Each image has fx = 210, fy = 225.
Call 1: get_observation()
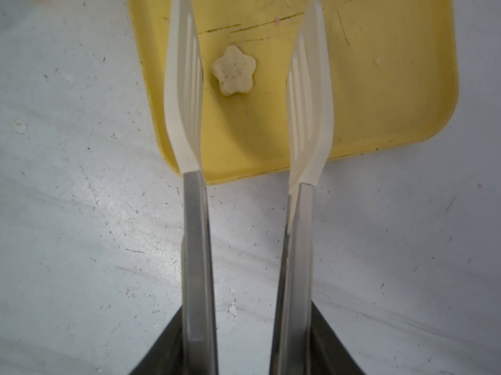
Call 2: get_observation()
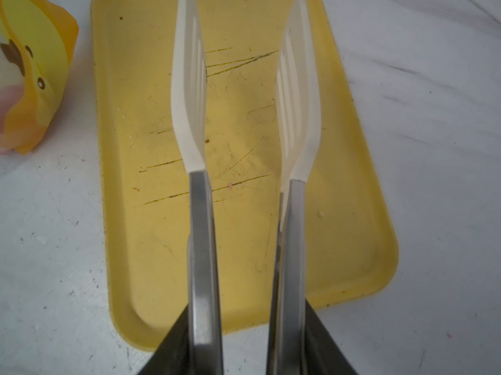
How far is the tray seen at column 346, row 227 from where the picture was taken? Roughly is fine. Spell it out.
seven inches

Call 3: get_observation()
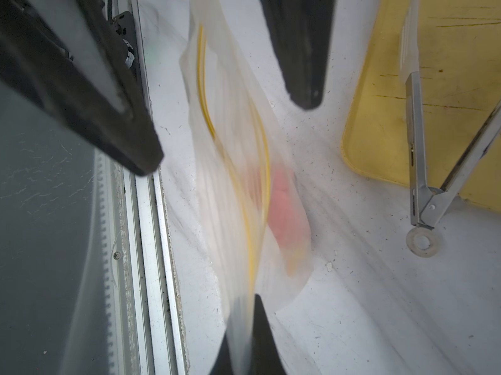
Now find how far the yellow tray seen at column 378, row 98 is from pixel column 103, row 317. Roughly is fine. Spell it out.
seventeen inches

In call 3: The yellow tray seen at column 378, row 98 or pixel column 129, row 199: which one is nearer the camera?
the yellow tray seen at column 378, row 98

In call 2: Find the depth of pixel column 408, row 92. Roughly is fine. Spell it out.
eight inches

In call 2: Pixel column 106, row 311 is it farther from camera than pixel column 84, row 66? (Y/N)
N

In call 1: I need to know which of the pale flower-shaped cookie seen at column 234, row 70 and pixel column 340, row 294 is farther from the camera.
pixel column 340, row 294

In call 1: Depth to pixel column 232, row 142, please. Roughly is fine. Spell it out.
six inches

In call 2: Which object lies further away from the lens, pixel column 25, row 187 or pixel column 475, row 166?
pixel column 475, row 166

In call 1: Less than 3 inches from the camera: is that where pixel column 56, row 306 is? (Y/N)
N

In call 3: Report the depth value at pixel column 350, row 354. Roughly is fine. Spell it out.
eight inches

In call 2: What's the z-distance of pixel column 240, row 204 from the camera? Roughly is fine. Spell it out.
seven inches

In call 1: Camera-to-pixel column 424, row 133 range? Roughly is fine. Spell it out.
six inches

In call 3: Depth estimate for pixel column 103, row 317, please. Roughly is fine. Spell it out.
eleven inches

